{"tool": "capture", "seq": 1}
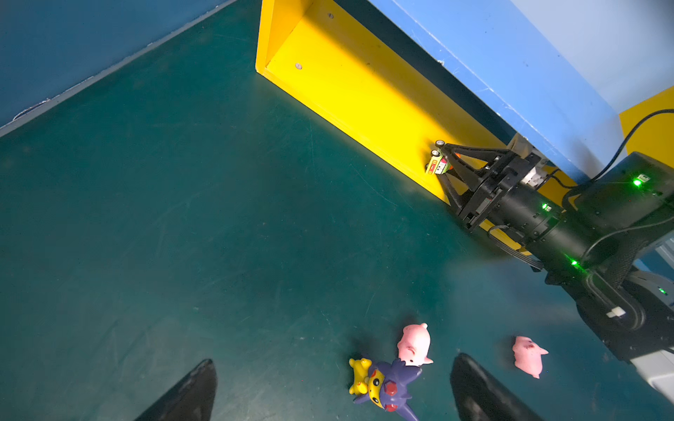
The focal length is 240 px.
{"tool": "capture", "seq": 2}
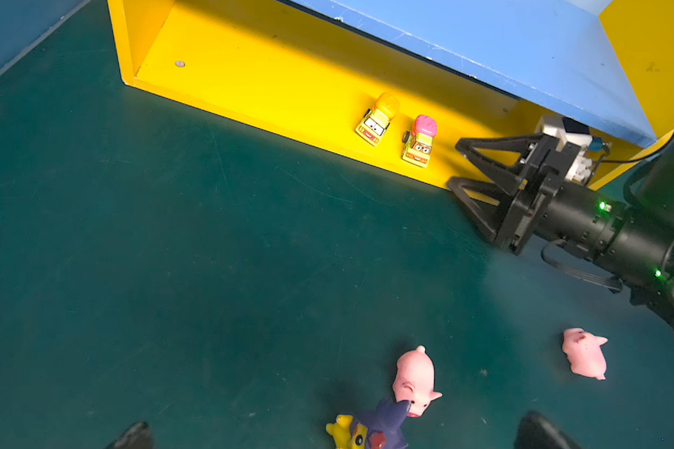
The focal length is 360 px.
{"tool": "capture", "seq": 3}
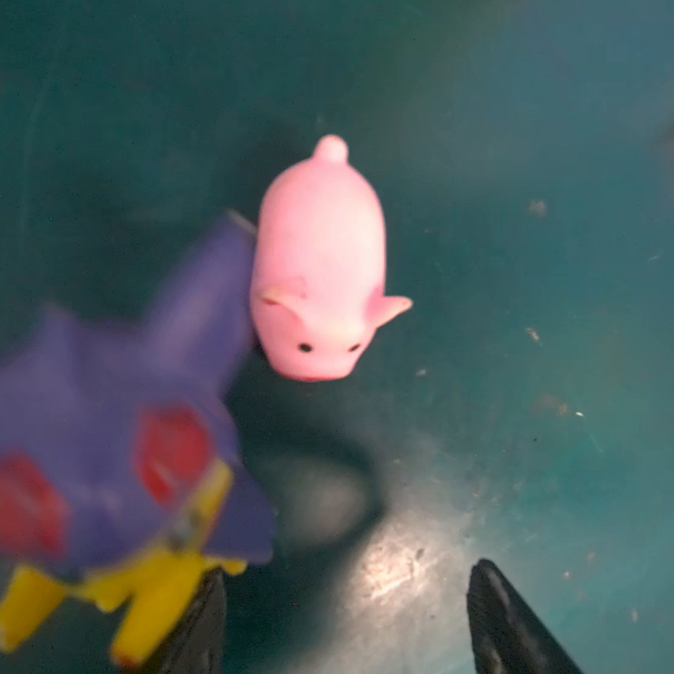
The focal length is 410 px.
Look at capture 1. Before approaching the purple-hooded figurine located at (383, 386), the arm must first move 4.7 cm right and 11.4 cm down.
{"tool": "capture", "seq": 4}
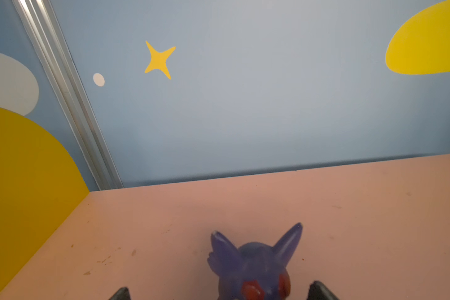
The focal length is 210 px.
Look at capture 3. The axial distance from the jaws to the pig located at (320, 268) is 2.0 cm.
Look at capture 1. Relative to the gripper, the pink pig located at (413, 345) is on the right.
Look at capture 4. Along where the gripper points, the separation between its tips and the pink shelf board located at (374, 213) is 9.5 cm.
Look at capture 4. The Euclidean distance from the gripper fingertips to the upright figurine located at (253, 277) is 1.9 cm.
